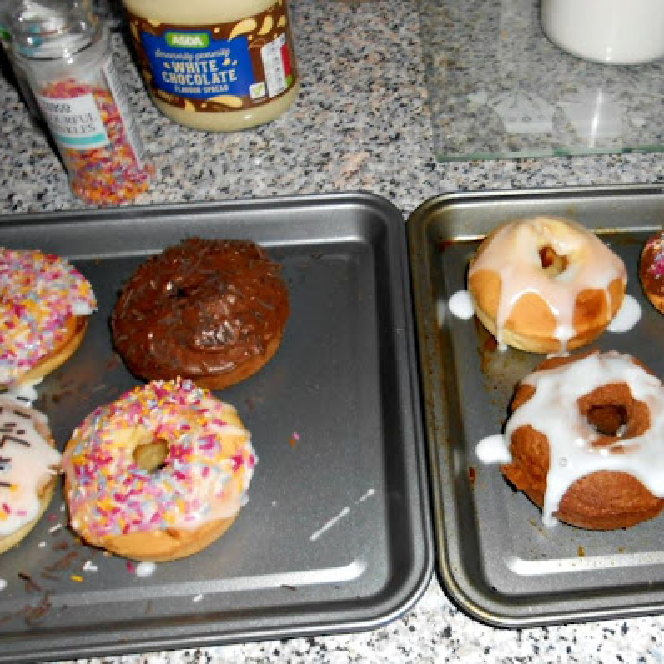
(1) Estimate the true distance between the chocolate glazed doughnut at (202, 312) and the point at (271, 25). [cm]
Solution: 14.3
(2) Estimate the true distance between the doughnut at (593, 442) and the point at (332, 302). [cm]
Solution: 14.5
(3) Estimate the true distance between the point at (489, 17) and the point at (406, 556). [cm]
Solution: 35.9
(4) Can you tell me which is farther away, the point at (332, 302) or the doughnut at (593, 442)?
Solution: point at (332, 302)
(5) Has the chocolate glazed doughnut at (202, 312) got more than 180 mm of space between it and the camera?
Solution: yep
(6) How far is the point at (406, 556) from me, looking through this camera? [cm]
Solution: 35.7
